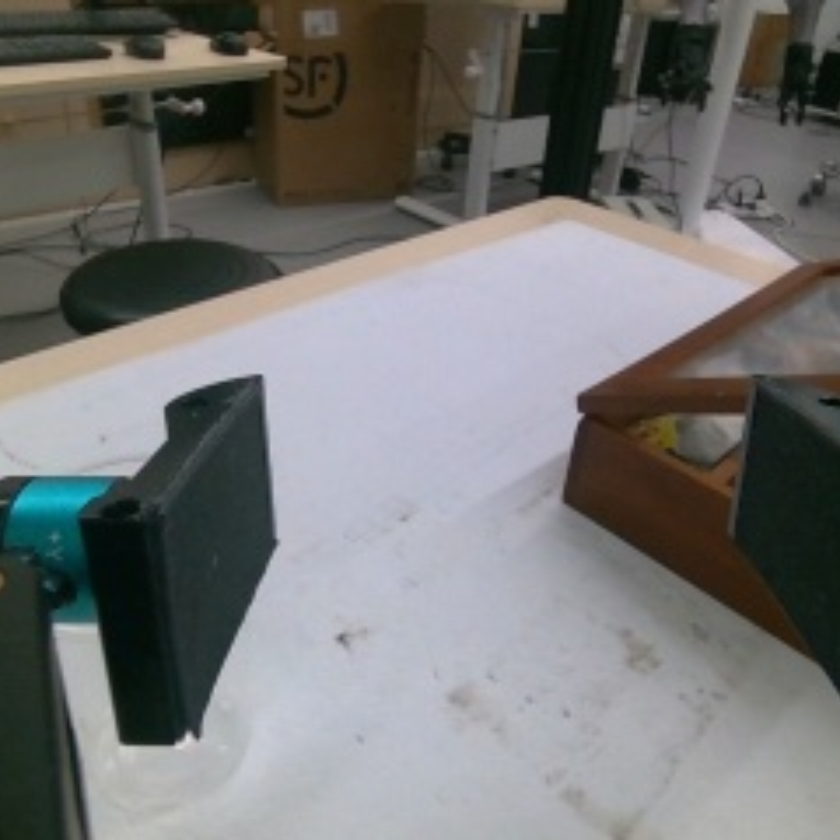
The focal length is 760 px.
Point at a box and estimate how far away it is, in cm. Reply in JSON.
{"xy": [337, 106], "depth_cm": 251.0}
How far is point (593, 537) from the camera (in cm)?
35.7
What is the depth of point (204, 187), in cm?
264.8
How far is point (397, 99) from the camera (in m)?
2.584
